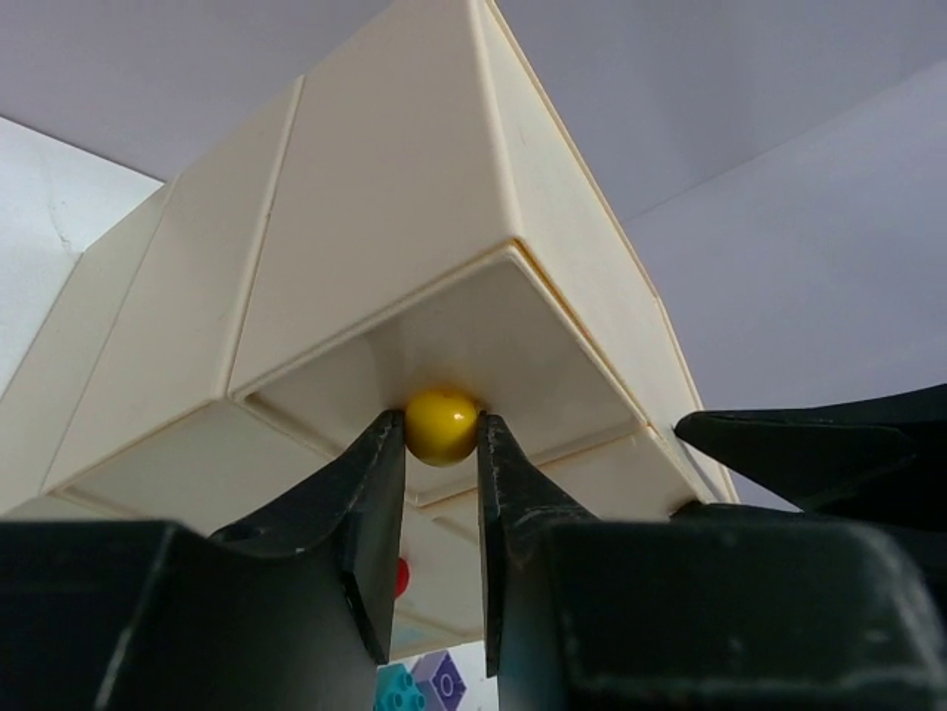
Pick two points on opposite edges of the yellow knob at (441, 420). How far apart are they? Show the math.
True size ≈ 1.9 cm
Edge pixels: (441, 390), (441, 465)
Size in pixels = 465 - 390 = 75 px
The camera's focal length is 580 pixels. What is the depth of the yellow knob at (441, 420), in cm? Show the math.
Depth = focal length * true size / size in pixels = 580 * 1.9 / 75 = 14.7 cm
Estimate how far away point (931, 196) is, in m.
0.549
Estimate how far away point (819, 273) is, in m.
0.586
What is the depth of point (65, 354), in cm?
22.5
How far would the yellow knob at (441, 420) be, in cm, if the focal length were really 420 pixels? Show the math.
Depth = focal length * true size / size in pixels = 420 * 1.9 / 75 = 10.6 cm
